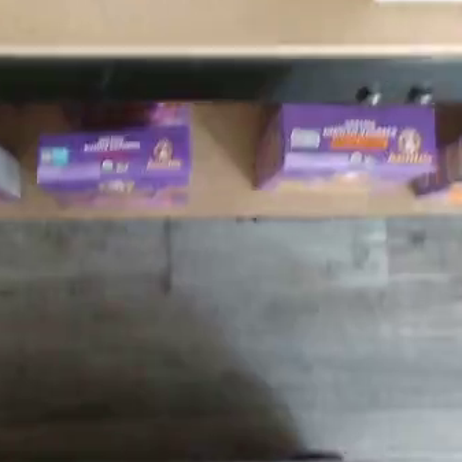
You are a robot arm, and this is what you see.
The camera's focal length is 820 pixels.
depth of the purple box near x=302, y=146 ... 740 mm
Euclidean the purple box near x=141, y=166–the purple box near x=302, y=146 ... 145 mm
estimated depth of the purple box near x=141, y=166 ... 734 mm
